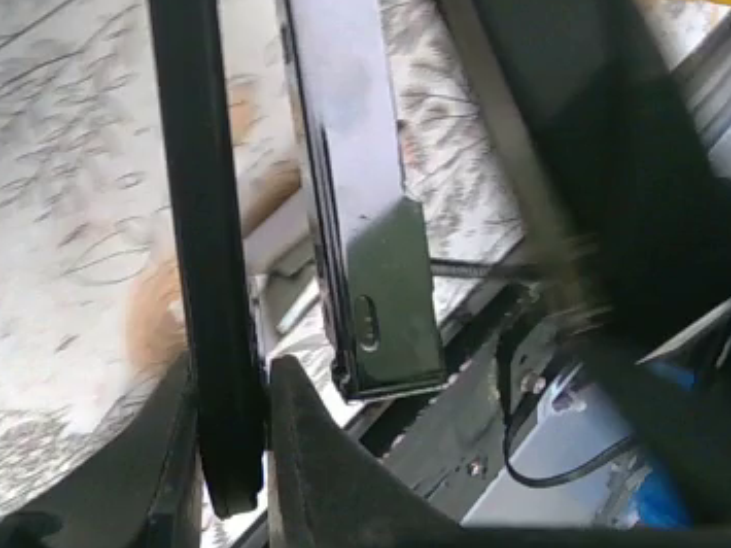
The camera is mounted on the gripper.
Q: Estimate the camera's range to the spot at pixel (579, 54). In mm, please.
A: 124 millimetres.
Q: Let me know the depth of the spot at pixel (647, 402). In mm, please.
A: 127 millimetres.
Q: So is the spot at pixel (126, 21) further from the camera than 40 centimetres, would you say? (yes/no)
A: No.
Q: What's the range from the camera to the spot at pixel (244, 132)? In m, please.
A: 0.212 metres.
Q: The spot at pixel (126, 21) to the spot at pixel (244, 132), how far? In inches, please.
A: 2.0 inches.
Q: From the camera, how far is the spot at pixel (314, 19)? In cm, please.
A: 11.9 centimetres.
